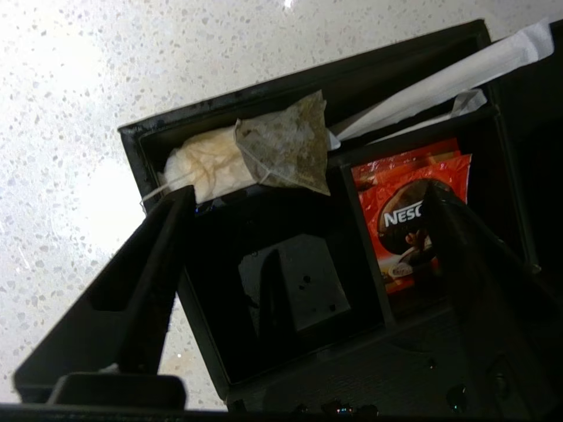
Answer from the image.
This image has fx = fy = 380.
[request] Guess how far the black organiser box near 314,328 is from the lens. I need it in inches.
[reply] 8.5 in
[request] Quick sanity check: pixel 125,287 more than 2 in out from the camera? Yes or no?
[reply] Yes
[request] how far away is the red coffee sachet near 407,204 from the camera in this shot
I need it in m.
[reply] 0.189 m
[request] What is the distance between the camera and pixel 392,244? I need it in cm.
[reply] 19.8 cm
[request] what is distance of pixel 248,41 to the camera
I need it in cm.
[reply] 24.8 cm
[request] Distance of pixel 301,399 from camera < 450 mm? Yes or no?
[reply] Yes
